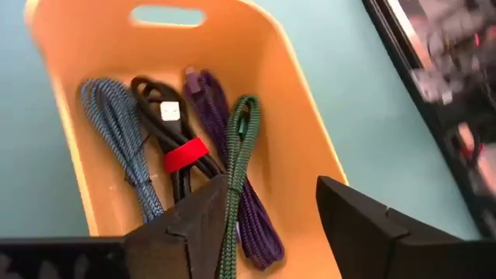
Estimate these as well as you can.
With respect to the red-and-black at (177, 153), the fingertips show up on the right side of the frame.
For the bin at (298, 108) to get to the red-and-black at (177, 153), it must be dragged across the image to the left.
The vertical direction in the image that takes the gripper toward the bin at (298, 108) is up.
